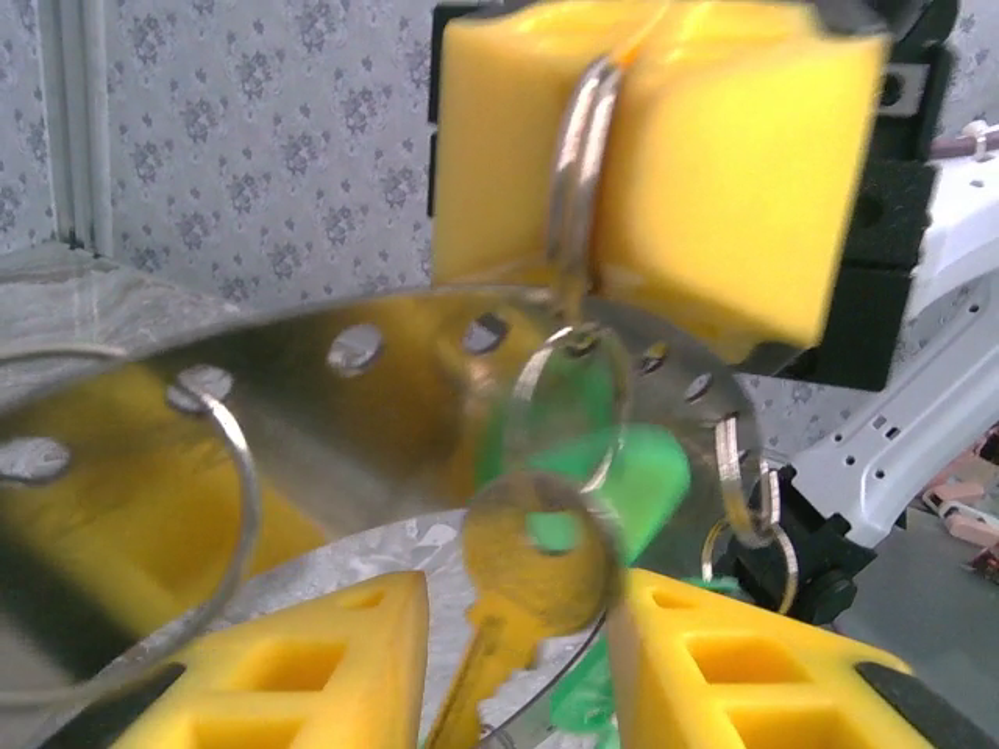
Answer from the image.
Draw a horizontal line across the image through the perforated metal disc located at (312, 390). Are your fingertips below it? Yes
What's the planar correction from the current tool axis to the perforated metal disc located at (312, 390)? Left by 0.8 inches and up by 1.7 inches
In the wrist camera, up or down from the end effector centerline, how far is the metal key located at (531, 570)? Up by 0.6 inches
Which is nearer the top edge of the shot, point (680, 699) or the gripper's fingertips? The gripper's fingertips
